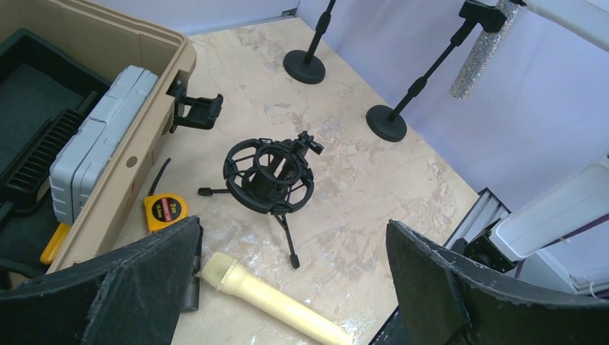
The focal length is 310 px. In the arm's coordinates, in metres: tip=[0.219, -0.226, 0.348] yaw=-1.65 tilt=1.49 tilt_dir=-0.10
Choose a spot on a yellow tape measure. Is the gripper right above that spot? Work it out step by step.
Yellow tape measure: at (165, 211)
Spot straight below the gripper: (218, 338)
Error right in the image ≈ -0.105 m
Error up in the image ≈ 0.155 m
Image right, in the arm's axes = (cos(yaw), sin(yaw)) = (cos(-1.65), sin(-1.65)) = (-0.079, -0.997)
Image up, in the arm's axes = (-sin(yaw), cos(yaw)) = (0.997, -0.079)
Move = error right · image right + error up · image up = -0.105 · (-0.079, -0.997) + 0.155 · (0.997, -0.079) = (0.163, 0.092) m
Goal = tip + move = (0.219, -0.226) + (0.163, 0.092) = (0.382, -0.134) m
Length of the move = √(0.163² + 0.092²) = 0.187 m
Lined up (within 0.02 m)? 0.187 ≥ 0.02, so no
